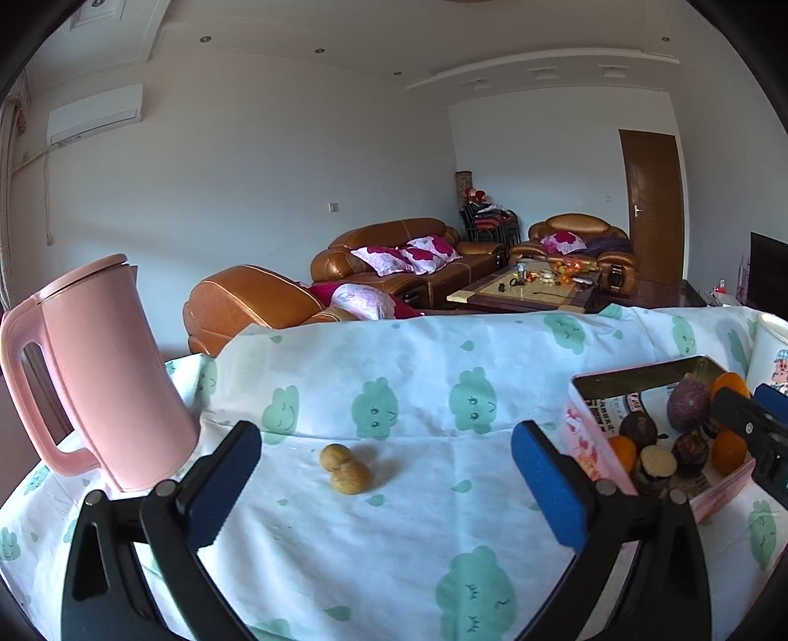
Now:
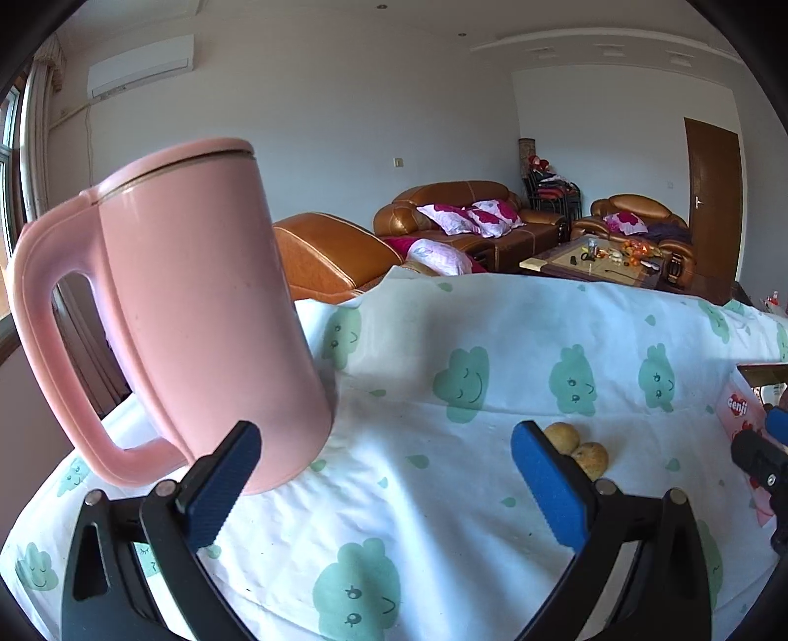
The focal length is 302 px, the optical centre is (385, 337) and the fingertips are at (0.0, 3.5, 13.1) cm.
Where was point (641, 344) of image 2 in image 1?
[452, 370]
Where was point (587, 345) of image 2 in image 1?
[392, 377]
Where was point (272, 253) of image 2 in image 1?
[144, 332]
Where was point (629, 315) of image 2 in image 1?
[440, 344]
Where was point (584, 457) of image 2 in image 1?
[338, 472]
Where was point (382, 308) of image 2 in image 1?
[229, 360]
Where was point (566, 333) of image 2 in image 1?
[371, 368]
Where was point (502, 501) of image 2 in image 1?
[278, 500]
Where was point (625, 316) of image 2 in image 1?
[436, 346]
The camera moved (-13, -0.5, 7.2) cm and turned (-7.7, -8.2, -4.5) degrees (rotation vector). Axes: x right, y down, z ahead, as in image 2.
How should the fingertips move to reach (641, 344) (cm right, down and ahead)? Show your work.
Match in image 1: (452, 370)
Lens distortion: too large to triangulate
Depth ≈ 20.1 cm
Right of the camera ≈ 23.4 cm
Down from the camera ≈ 0.6 cm
Offset = (right, down, depth) - fingertips = (23.4, 0.6, 20.1) - (0.0, 3.5, 13.1) = (23.4, -2.9, 7.0) cm
Between the fingers? no
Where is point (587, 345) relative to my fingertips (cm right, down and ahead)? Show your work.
Match in image 1: (392, 377)
Lens distortion: too large to triangulate
Depth ≈ 22.3 cm
Right of the camera ≈ 17.9 cm
Down from the camera ≈ 0.7 cm
Offset = (right, down, depth) - fingertips = (17.9, 0.7, 22.3) - (0.0, 3.5, 13.1) = (17.9, -2.8, 9.2) cm
Between the fingers? no
